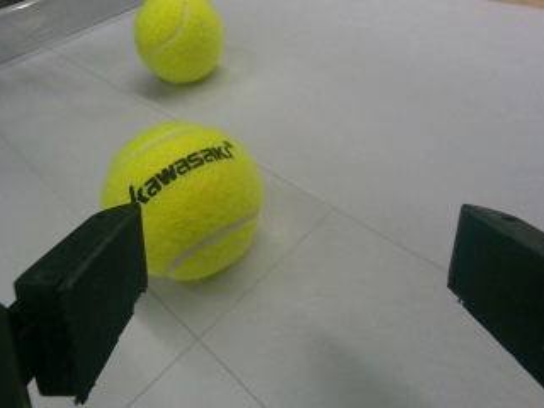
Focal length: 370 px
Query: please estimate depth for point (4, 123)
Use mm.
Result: 282 mm.
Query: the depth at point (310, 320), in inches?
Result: 6.1 in.
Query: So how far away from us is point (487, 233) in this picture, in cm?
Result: 8.5 cm.
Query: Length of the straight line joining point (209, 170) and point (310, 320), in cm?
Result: 7.4 cm.
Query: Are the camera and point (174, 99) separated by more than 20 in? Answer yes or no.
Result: No.
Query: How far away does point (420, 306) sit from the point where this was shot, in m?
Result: 0.155 m.
